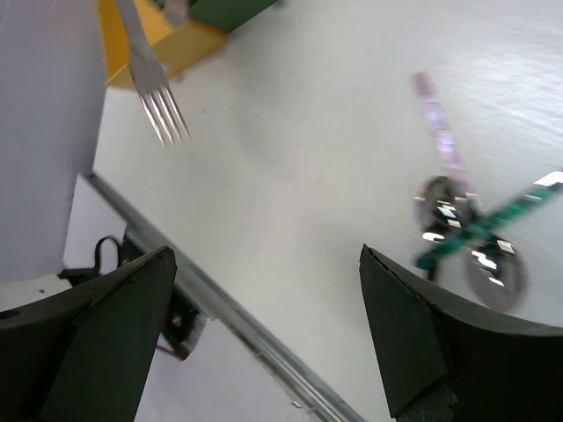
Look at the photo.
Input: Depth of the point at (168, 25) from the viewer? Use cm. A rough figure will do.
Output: 49 cm
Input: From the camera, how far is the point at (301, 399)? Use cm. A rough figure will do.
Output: 42 cm
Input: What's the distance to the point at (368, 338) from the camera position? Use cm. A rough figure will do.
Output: 36 cm
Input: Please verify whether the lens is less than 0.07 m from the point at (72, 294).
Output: no
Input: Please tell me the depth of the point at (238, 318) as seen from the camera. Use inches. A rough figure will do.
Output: 19 in
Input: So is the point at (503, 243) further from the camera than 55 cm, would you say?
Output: no
